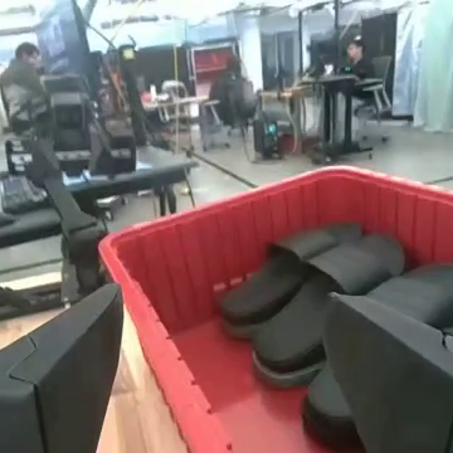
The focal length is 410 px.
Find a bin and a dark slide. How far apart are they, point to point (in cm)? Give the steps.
Bin: at (183, 257), depth ~ 64.7 cm
Dark slide: at (254, 301), depth ~ 61.9 cm
Gap across the image ~ 12.7 cm
Depth gap = 64.7 - 61.9 = 2.8 cm
Distance = sqrt(gap across the image**2 + depth gap**2) = sqrt(12.7**2 + 2.8**2) = 13.0 cm
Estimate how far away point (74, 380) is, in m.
0.071
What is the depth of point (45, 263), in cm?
320.6
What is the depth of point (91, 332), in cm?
7.8
